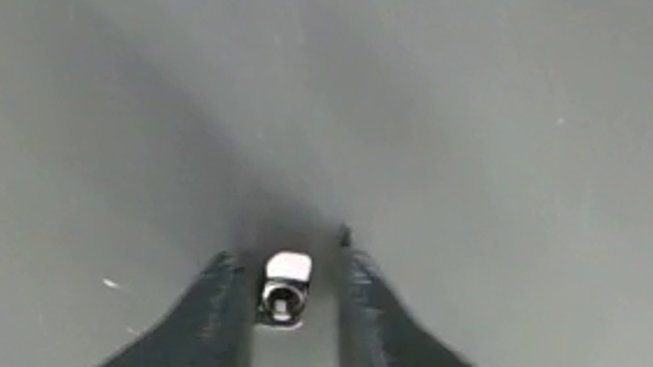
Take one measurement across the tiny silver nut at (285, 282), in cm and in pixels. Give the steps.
Physical size ≈ 1.3 cm
Edge pixels: (279, 325), (290, 251)
Size in pixels = √((290 − 279)² + (325 − 251)²) = 75 px
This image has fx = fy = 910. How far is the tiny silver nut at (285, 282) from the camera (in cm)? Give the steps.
Depth = focal length × physical size / size in pixels = 910 × 1.3 / 75 = 15.8 cm
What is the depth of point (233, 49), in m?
0.139
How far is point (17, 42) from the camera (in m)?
0.139
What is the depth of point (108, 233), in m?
0.147
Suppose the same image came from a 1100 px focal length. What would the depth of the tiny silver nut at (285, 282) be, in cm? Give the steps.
Depth = focal length × physical size / size in pixels = 1100 × 1.3 / 75 = 19.1 cm
